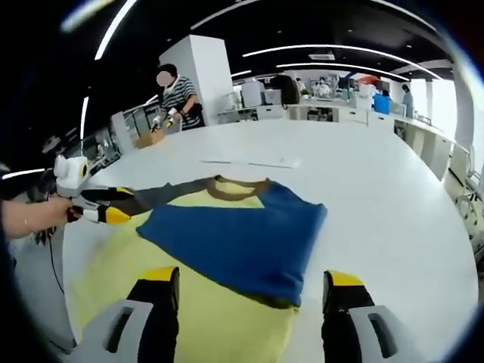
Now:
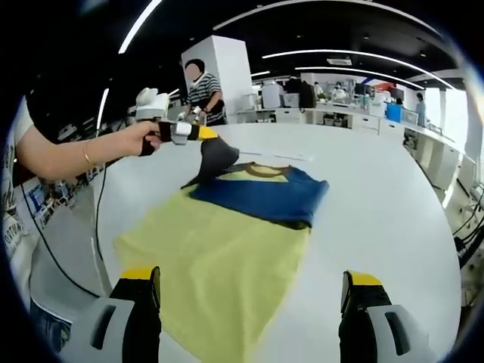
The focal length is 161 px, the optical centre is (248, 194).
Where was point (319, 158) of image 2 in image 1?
[307, 163]
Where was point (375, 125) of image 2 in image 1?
[363, 118]
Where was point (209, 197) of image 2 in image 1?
[154, 235]
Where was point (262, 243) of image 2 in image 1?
[214, 329]
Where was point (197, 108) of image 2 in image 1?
[172, 112]
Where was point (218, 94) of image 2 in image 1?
[193, 97]
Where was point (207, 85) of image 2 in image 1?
[183, 88]
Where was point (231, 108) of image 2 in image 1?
[212, 109]
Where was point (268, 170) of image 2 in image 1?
[237, 188]
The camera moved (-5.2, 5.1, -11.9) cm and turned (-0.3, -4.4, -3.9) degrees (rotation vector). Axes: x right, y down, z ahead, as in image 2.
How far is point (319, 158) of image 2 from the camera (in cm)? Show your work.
In image 1: (307, 163)
Lens distortion: too large to triangulate
Depth by eye ≈ 46.2 cm
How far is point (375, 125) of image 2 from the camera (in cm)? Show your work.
In image 1: (363, 118)
Lens distortion: too large to triangulate
Depth by eye ≈ 146.3 cm
